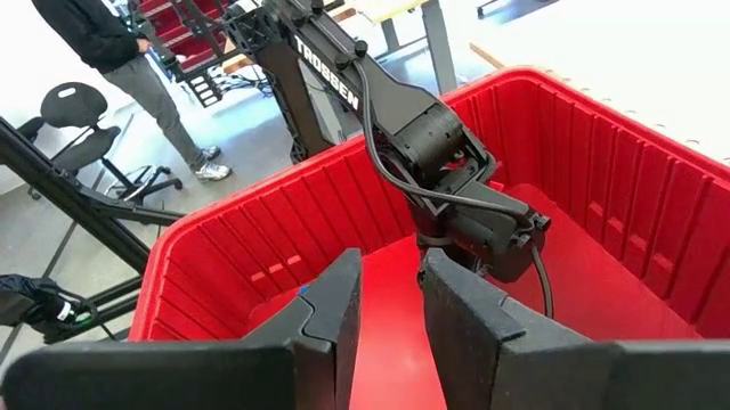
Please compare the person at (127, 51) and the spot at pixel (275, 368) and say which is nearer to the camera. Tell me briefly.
Looks like the spot at pixel (275, 368).

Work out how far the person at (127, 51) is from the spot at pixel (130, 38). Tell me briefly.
About 0.080 m, straight-line.

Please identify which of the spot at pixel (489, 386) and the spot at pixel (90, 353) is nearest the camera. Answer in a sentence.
The spot at pixel (90, 353) is the nearer one.

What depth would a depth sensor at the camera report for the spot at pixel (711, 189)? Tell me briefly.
Somewhere near 0.290 m.

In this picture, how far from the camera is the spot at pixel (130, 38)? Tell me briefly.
2.124 m.

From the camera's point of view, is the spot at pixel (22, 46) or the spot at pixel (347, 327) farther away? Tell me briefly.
The spot at pixel (22, 46), I'd say.

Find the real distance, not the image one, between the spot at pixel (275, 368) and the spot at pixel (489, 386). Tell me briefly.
Straight line: 0.044 m.

